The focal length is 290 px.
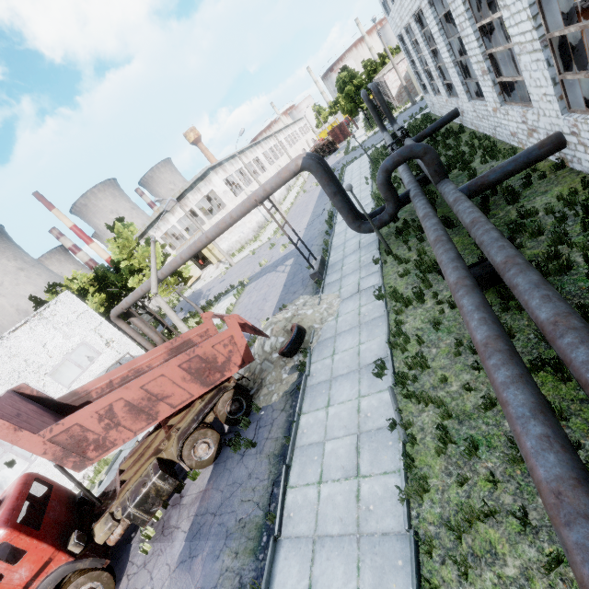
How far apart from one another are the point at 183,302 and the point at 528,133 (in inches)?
1430

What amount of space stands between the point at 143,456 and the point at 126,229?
1722 cm

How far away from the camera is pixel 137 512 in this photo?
828 cm

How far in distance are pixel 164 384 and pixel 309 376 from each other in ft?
14.9

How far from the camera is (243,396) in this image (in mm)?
10281

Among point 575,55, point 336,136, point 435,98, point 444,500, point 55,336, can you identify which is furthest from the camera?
point 336,136

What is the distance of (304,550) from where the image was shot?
19.2ft

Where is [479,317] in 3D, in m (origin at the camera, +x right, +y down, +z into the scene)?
(3.60, 0.46, 5.71)

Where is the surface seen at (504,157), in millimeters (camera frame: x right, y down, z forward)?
(8820, -5732, 12352)

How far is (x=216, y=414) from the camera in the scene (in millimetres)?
9938

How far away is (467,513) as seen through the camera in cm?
464

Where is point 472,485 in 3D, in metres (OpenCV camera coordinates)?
(2.99, 3.21, 4.95)

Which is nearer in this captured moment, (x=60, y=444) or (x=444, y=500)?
(x=444, y=500)

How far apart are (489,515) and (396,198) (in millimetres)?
10868

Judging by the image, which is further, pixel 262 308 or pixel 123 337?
pixel 123 337

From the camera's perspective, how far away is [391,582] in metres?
4.69

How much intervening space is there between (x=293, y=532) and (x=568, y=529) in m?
5.07

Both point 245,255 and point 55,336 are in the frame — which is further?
point 245,255

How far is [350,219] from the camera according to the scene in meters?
13.2

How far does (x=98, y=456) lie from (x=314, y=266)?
37.9ft

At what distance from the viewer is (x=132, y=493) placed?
859 cm

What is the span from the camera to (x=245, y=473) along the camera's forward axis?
335 inches

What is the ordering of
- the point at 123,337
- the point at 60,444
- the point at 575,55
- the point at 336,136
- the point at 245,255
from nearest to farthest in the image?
the point at 60,444 → the point at 575,55 → the point at 123,337 → the point at 245,255 → the point at 336,136
